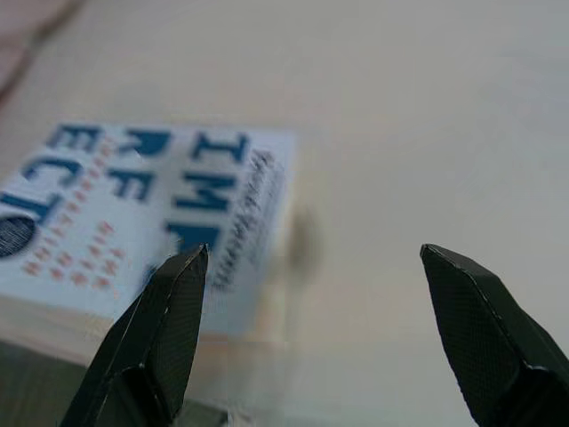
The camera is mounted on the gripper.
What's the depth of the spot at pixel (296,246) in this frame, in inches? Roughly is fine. 10 inches from the camera.
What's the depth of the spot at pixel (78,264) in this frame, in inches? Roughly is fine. 10 inches from the camera.
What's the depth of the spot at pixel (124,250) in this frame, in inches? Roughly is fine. 10 inches from the camera.
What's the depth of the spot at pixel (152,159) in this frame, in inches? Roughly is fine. 10 inches from the camera.
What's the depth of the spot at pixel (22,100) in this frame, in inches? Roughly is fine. 11 inches from the camera.
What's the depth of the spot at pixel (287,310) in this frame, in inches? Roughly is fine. 9 inches from the camera.
